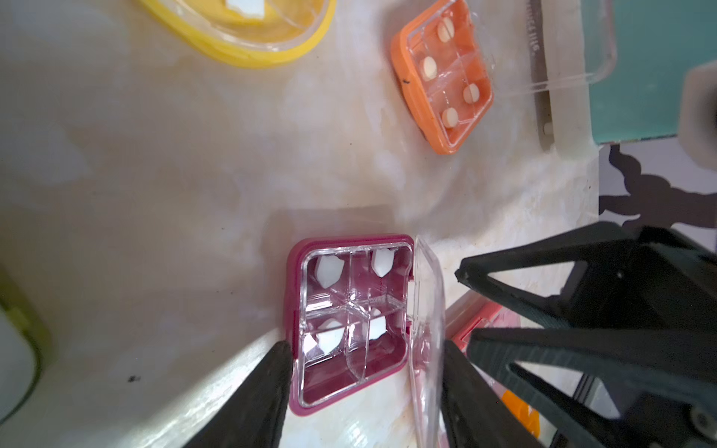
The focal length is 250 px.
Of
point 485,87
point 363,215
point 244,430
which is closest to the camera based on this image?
point 244,430

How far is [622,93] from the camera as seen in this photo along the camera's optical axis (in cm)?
21.1

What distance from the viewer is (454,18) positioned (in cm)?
14.7

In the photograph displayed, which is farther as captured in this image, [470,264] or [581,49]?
[581,49]

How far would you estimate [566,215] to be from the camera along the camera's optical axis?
12.90 inches

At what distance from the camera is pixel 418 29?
0.425ft

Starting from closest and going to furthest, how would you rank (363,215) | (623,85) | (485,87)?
(363,215) → (485,87) → (623,85)

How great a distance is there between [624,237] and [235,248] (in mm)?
183

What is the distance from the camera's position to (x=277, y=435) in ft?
0.277

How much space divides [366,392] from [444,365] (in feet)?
0.253

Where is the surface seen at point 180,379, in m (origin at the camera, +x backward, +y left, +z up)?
(-0.091, 0.065, -0.055)

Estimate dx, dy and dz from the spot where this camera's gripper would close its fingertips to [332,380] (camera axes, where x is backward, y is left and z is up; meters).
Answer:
(-0.020, 0.012, -0.019)

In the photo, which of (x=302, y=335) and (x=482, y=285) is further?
(x=482, y=285)

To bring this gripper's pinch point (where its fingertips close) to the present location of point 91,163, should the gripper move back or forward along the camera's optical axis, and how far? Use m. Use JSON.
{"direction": "back", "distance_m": 0.021}

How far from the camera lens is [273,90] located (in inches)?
4.04

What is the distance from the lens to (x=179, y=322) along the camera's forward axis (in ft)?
0.294

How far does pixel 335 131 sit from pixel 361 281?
0.070m

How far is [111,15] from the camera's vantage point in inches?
2.91

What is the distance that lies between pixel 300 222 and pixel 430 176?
0.305 ft

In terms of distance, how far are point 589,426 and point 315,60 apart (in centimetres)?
18.1

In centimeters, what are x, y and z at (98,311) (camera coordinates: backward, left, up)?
(-7.7, 8.0, -2.7)

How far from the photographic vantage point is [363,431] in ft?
0.474

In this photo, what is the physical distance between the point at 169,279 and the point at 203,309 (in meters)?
0.016

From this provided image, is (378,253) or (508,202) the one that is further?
(508,202)

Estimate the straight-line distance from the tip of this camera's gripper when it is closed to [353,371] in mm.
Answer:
31

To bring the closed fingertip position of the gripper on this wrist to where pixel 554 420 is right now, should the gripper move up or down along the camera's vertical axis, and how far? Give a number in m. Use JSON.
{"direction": "down", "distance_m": 0.028}

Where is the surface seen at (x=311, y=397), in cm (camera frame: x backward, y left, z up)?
(-10.9, 2.1, -7.3)
